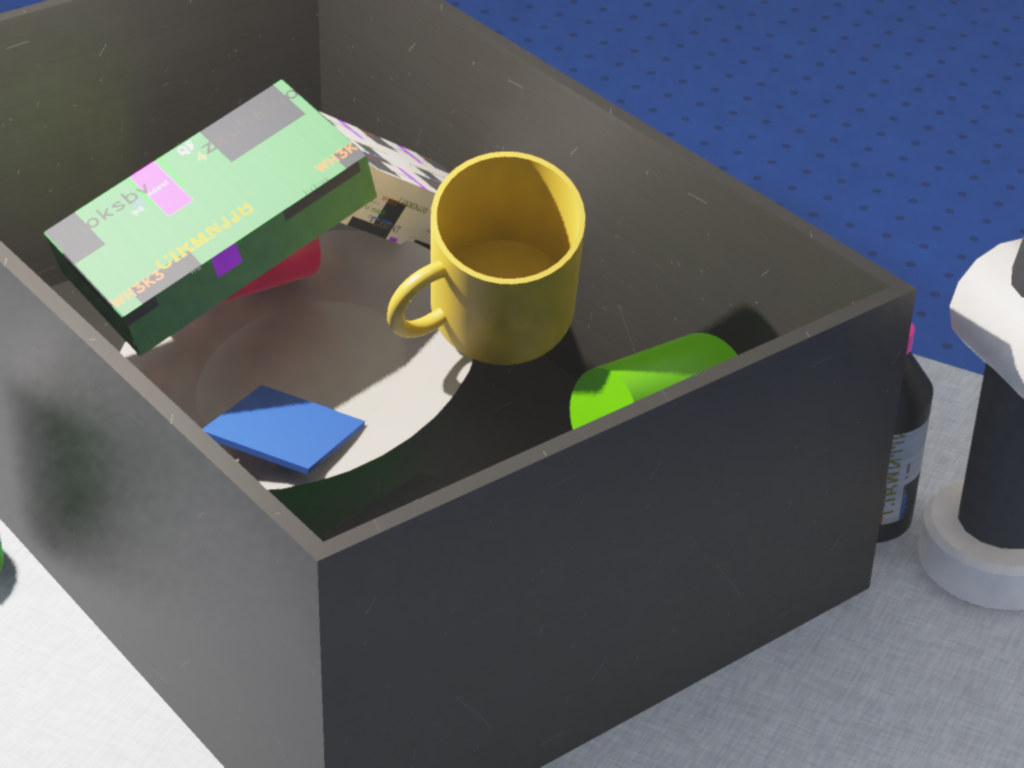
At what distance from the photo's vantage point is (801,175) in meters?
2.970

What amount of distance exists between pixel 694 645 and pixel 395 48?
0.527 metres

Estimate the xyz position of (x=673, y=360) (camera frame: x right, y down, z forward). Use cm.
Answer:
(9.4, -1.4, 126.7)

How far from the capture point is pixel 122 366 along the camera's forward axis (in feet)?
3.737

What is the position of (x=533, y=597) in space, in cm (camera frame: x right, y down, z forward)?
(1.1, 11.1, 113.5)

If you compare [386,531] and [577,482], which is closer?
[386,531]

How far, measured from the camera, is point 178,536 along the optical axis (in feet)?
3.757

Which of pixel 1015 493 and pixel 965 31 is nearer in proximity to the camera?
pixel 1015 493

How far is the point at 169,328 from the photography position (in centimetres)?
126.5

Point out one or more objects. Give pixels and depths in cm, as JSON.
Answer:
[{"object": "tile", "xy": [284, 429], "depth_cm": 128.0}, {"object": "box", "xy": [211, 216], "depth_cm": 127.1}]

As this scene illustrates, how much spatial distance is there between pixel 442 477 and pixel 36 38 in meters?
0.411

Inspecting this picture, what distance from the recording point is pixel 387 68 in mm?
1574

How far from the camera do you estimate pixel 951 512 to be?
1354mm

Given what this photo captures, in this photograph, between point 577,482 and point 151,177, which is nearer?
point 577,482

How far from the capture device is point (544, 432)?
1.464 metres

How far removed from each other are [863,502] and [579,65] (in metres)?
2.001

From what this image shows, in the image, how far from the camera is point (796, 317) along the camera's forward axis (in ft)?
4.256

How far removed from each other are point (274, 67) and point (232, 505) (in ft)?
2.057
